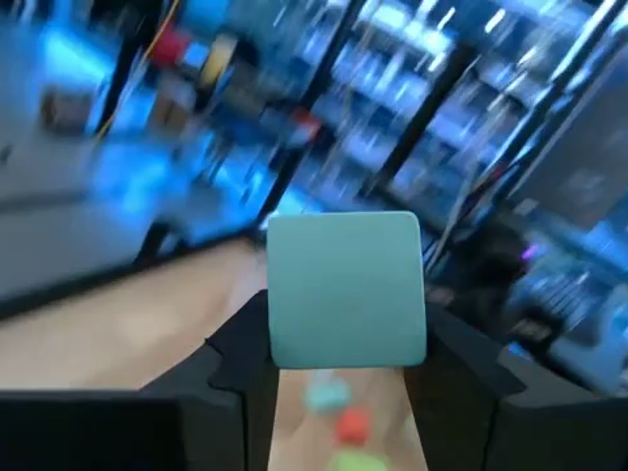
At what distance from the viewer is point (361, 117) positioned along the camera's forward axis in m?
3.506

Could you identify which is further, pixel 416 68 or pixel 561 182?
pixel 416 68

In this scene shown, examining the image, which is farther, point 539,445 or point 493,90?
point 493,90

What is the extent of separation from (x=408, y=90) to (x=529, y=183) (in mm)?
2666

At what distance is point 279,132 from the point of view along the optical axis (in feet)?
6.956

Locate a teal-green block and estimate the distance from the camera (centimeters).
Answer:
[347,291], 8.3 centimeters

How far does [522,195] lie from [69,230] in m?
2.023

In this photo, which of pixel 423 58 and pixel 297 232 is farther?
pixel 423 58

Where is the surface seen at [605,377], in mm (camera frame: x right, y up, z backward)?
(642, -314, -937)

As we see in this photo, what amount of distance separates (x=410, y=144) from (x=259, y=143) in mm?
2296

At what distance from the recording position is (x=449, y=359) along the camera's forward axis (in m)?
0.074

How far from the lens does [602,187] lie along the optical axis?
43.95 inches

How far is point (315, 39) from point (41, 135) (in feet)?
7.250

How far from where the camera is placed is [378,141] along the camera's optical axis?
348.7cm

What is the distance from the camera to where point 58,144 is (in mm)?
2722

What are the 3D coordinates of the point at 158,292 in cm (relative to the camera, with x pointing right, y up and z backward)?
(-21.5, -7.9, -57.8)

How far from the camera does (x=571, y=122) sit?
0.836 m

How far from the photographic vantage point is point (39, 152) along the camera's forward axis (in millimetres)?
2536
